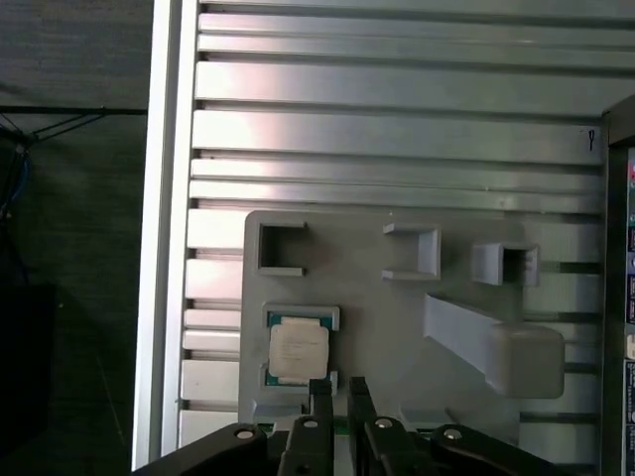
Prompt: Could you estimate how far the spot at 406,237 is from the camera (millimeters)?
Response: Roughly 306 mm from the viewpoint.

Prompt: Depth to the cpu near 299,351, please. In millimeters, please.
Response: The cpu near 299,351 sits about 288 mm away.

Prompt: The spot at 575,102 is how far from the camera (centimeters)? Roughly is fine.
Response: 32 cm, roughly.

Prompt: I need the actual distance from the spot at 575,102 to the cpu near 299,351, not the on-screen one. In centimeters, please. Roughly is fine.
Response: It's about 30 cm.

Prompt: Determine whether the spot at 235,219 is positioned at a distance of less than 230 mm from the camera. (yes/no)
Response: no

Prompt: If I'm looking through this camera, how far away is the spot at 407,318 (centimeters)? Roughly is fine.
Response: The depth is 30 cm.

